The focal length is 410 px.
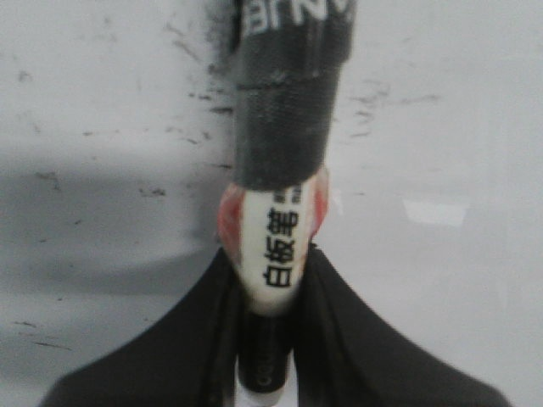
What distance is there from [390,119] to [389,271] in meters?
0.053

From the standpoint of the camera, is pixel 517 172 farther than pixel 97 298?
No

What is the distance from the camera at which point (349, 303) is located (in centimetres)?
8.9

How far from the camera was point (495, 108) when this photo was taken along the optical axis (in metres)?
0.099

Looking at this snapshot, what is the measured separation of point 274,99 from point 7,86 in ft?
0.215

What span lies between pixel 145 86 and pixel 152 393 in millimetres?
67

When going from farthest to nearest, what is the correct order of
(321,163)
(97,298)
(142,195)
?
(97,298)
(142,195)
(321,163)

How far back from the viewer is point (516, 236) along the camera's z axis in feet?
0.398

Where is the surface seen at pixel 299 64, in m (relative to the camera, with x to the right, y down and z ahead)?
(0.005, -0.022, 0.077)

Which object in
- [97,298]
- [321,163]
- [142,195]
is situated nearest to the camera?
[321,163]

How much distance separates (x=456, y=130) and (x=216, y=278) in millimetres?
69

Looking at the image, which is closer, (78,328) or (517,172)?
(517,172)

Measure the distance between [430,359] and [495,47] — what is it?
67mm

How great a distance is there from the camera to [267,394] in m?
0.119

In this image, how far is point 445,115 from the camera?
0.331 ft

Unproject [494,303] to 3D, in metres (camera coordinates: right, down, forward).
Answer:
(0.073, 0.039, 0.138)

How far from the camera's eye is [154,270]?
133mm

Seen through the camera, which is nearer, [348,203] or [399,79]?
[399,79]

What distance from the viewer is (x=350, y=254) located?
0.418ft

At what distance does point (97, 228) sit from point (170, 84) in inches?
2.06

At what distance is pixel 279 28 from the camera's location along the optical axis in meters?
0.075

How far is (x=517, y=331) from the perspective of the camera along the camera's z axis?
146mm

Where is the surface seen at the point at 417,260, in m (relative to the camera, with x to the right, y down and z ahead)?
(0.044, 0.023, 0.128)
